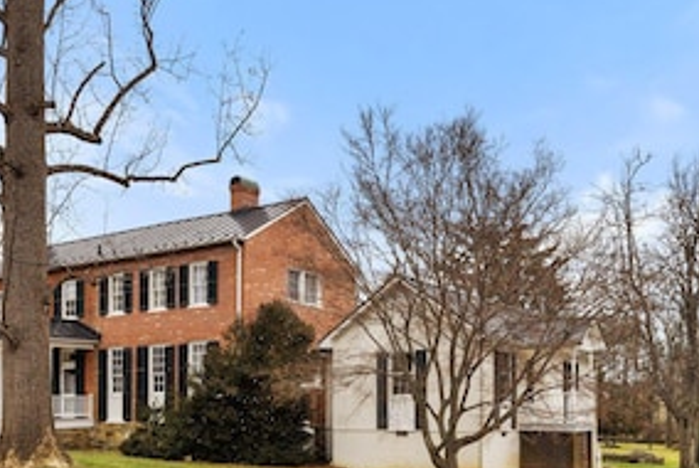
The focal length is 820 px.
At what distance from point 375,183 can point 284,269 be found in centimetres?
1199

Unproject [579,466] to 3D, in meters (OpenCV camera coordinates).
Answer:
(6.80, 6.90, 23.78)

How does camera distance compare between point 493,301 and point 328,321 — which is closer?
point 493,301

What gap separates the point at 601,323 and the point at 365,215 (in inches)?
220

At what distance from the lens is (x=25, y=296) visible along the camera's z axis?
1803cm

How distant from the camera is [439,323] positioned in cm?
1767

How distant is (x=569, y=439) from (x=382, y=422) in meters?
5.51

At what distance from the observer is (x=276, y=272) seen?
95.1 ft

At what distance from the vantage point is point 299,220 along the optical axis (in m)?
29.7

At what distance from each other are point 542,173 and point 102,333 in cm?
2010

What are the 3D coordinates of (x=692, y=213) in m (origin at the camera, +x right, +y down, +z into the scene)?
(12.39, -0.68, 29.95)

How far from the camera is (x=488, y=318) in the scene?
17.2 metres

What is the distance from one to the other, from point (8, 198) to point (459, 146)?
9914 mm

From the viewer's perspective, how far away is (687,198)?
30349mm

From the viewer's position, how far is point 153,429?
24575 millimetres

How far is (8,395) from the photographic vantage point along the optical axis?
17.8 metres

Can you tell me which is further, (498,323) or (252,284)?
(252,284)

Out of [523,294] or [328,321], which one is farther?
[328,321]

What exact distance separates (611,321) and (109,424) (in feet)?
62.7

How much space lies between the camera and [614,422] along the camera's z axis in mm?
39558

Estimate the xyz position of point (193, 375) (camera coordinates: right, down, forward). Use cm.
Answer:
(-482, 441, 2511)
